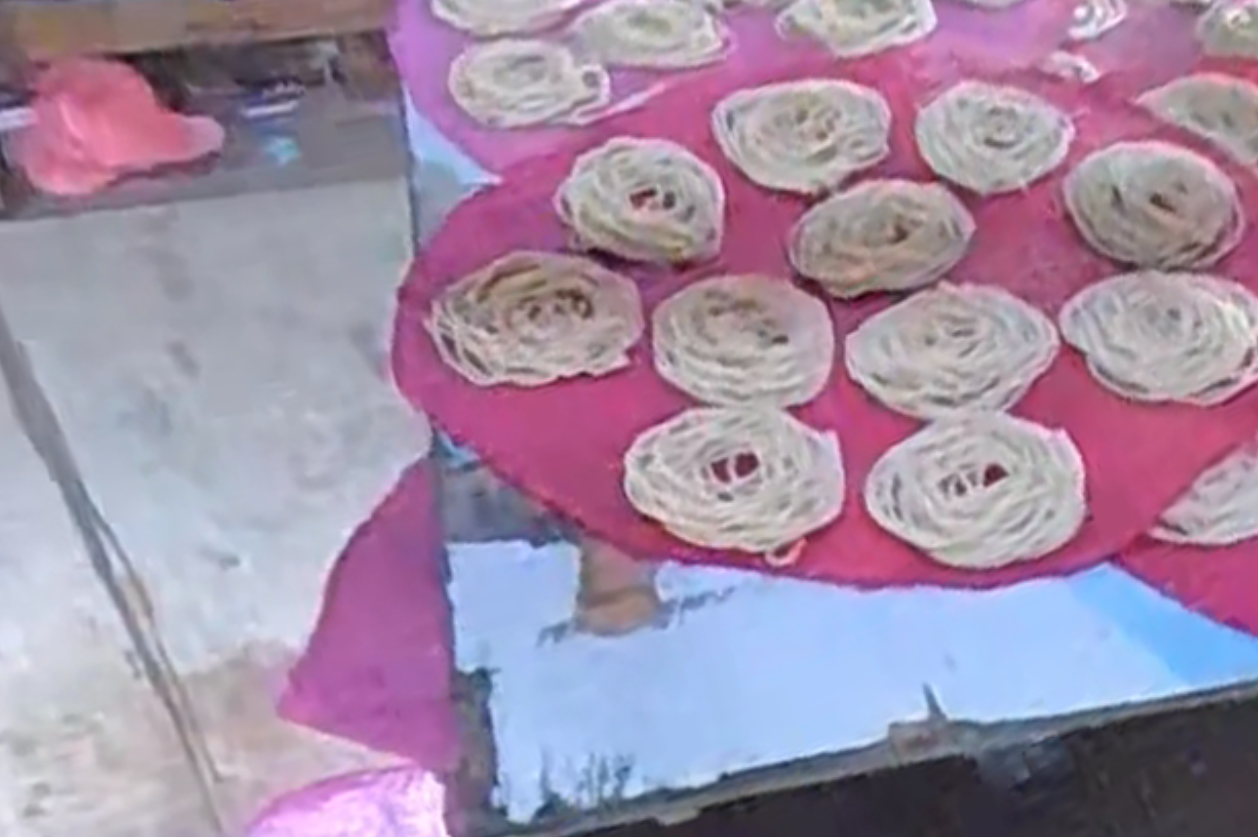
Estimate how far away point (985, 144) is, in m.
0.710
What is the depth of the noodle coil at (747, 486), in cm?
54.8
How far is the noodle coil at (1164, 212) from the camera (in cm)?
67.6
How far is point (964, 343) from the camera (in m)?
0.598
